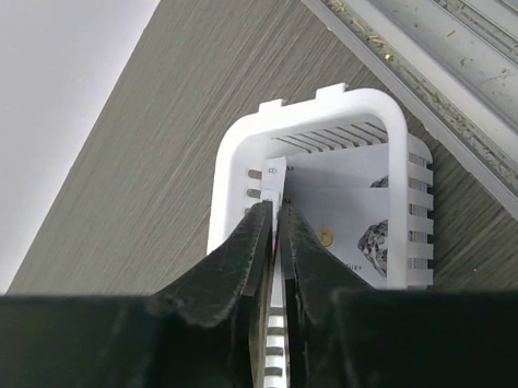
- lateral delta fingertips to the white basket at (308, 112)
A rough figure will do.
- right by 14 mm
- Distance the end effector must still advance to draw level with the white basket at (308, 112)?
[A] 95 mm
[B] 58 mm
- [B] 58 mm
